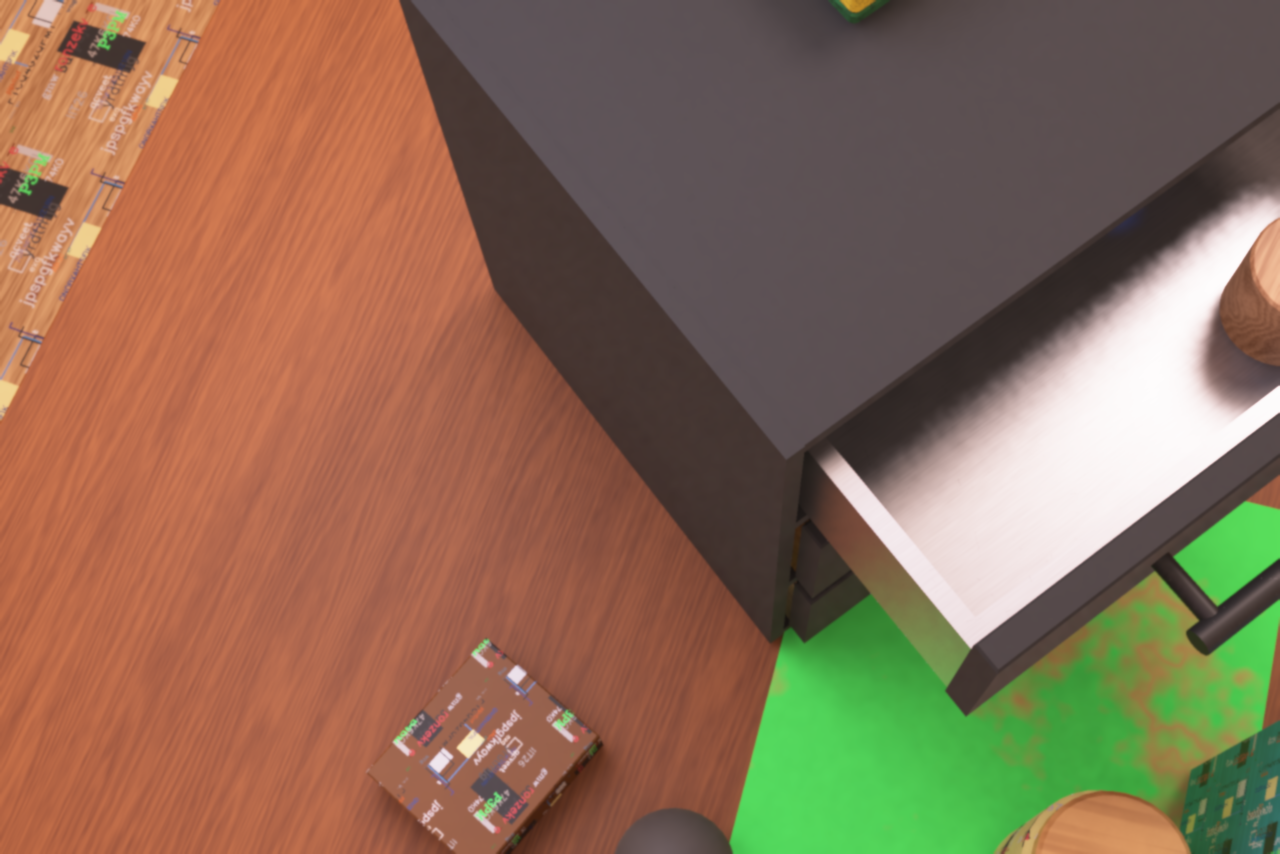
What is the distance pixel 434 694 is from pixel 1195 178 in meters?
0.427

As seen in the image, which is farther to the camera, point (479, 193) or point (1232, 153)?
point (479, 193)

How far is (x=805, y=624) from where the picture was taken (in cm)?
76.3

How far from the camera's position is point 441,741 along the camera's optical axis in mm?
772

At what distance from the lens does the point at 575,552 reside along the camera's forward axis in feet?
2.726

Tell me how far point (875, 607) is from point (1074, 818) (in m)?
0.184

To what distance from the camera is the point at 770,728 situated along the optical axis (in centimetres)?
79.3

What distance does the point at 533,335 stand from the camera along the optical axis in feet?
2.825

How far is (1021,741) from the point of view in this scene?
0.785 meters

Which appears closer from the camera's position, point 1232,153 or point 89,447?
point 1232,153

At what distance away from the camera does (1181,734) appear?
0.782 m

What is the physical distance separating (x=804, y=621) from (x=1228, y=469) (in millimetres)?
257

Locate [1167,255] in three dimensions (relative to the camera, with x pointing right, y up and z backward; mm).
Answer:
(212, 69, -658)

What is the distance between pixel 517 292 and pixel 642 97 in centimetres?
23.9

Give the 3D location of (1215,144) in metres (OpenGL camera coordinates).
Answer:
(0.202, 0.099, -0.576)

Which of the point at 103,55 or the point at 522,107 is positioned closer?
the point at 522,107

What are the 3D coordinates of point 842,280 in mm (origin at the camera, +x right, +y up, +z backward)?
(70, 51, -566)

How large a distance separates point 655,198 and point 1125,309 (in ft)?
0.666

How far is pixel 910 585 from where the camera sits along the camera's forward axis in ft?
1.845

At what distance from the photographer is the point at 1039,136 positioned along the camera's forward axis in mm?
581

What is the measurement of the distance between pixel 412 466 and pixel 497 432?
0.047 metres

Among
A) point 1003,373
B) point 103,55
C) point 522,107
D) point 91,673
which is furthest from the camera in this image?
point 103,55

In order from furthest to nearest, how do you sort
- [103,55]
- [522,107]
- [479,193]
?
[103,55], [479,193], [522,107]
